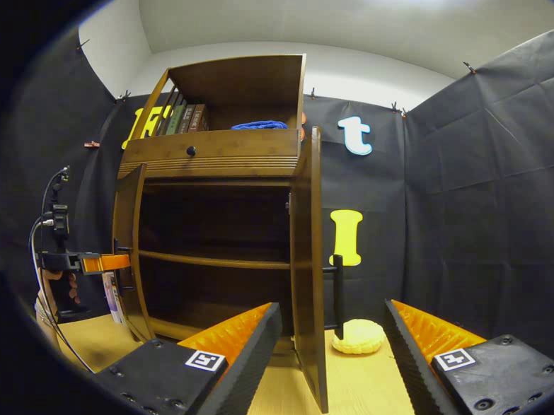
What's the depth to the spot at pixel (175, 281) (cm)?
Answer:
The distance between the lens and the spot at pixel (175, 281) is 87.0cm.
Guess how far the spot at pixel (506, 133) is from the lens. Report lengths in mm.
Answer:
Relative to the camera, the spot at pixel (506, 133) sits at a depth of 464mm.
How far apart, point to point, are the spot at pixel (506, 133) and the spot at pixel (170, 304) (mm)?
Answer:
The distance separating the spot at pixel (506, 133) and the spot at pixel (170, 304) is roughly 1522mm.
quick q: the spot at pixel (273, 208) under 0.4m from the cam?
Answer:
No
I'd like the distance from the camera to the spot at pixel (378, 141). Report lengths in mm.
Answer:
In camera coordinates, the spot at pixel (378, 141) has a depth of 1174mm.
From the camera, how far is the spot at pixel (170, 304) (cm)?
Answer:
The spot at pixel (170, 304) is at a depth of 78.8cm.
